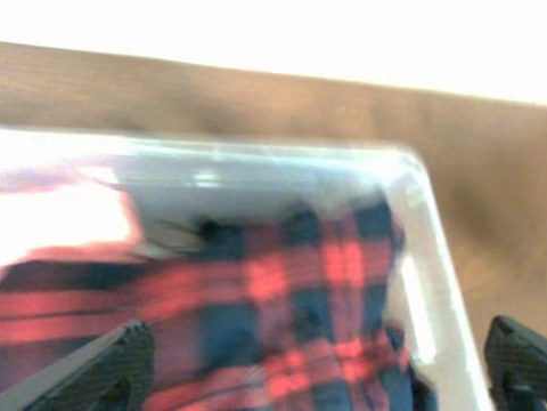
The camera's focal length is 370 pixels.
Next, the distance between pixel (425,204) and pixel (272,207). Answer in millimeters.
155 mm.
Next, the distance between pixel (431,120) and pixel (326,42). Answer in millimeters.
226 mm.
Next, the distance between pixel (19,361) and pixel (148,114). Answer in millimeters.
280 mm.
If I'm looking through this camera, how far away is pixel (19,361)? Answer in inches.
9.7 in.
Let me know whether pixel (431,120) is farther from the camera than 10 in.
Yes.
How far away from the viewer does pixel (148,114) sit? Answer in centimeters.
44.0 cm.
